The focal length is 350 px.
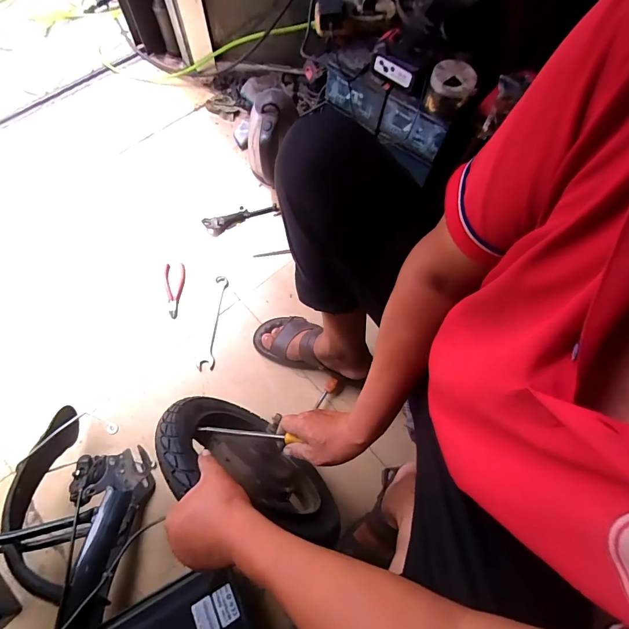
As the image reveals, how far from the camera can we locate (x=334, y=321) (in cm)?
61.8

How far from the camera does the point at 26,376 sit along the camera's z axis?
2.658 ft

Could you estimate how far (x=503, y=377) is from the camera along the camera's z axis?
250 mm

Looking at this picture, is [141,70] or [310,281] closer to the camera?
[310,281]

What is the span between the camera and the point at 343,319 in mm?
613

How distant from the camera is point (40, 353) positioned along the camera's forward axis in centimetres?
82.7

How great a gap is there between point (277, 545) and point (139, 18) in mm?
1394

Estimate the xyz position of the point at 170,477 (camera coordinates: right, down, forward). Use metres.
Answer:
(-0.188, 0.213, 0.463)

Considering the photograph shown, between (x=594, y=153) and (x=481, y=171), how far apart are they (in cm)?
9.1

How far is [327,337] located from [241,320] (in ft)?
0.975

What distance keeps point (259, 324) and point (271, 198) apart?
1.227 feet

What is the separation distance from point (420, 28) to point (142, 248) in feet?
2.614

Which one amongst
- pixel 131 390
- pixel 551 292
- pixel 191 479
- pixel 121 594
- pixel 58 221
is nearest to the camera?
pixel 551 292

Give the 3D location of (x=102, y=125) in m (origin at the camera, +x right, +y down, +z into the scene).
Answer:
(-0.657, -0.584, 1.096)

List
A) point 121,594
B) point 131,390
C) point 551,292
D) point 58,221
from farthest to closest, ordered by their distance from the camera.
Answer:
point 58,221 → point 131,390 → point 121,594 → point 551,292

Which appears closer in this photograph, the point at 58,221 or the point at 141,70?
the point at 58,221

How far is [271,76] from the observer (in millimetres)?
1103

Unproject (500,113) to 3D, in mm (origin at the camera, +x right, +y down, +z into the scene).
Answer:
(392, -424, 746)

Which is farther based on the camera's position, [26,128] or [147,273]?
[26,128]

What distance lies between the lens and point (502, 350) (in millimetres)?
252

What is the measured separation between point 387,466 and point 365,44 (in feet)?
3.113

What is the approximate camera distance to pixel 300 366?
837 mm

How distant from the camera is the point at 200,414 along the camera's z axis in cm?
59.9
